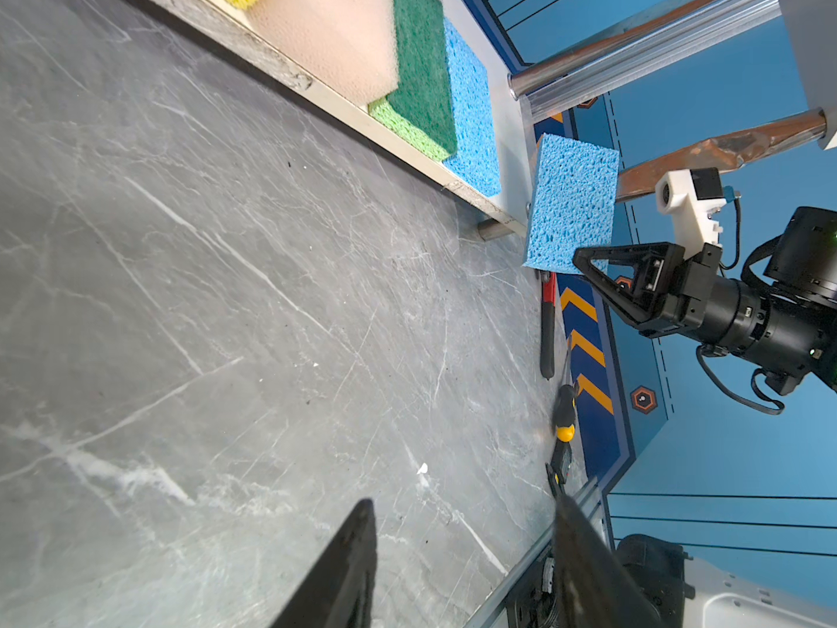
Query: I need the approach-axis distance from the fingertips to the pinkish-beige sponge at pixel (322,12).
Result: Approximately 5.6 in
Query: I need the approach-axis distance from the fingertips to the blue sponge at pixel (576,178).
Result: Approximately 13.0 in
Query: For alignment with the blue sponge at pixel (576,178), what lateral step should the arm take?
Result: Right 4.2 in
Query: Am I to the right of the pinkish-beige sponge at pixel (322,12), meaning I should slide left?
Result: Yes
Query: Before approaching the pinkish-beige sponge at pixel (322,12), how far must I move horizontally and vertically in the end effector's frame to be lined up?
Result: Left 2.5 in / up 4.5 in
